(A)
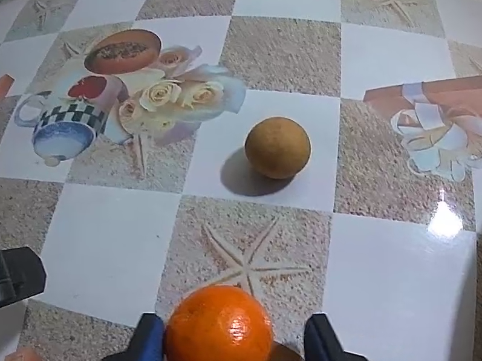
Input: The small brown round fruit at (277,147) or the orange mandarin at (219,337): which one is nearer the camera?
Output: the orange mandarin
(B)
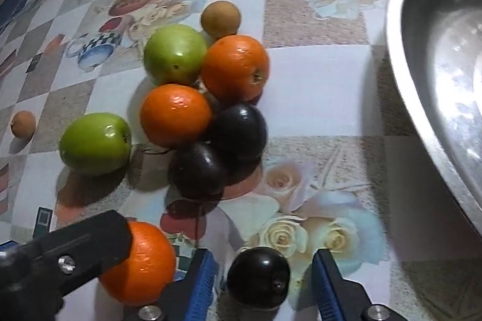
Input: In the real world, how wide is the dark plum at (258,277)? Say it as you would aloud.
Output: twenty-six millimetres
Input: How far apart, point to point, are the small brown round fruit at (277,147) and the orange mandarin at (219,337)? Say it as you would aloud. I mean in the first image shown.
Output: seventy-seven millimetres
